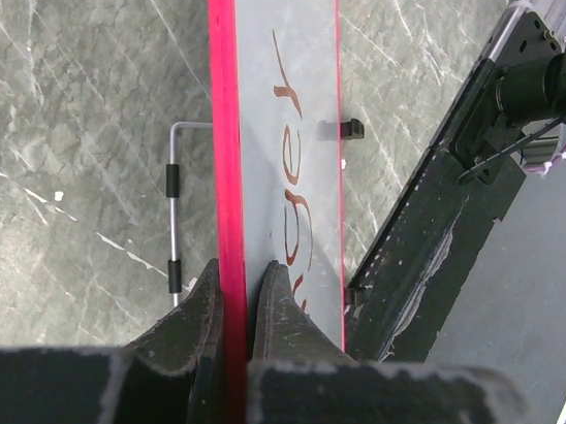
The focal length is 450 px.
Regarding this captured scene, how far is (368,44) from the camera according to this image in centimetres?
43.1

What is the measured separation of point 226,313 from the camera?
0.109 metres

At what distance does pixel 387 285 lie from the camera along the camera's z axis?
17.66 inches

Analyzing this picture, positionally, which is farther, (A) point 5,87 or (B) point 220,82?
(A) point 5,87

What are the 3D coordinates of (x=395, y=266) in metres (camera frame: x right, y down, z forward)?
(0.112, 0.055, 0.452)

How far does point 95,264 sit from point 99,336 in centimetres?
5.6

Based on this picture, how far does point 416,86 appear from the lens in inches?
18.02

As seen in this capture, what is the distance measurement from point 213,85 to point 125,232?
0.845ft

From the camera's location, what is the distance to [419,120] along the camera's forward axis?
46.1 cm

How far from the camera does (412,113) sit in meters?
0.456

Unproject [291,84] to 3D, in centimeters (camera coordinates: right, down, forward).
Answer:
(0.4, -5.5, 19.2)

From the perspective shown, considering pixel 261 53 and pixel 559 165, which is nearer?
pixel 261 53

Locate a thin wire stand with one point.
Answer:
[174,217]

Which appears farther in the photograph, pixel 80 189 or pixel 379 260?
pixel 379 260

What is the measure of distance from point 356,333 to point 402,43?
0.290 meters

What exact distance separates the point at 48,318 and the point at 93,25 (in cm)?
21.9

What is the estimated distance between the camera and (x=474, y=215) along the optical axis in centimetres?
49.2

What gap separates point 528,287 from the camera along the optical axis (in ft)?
1.765
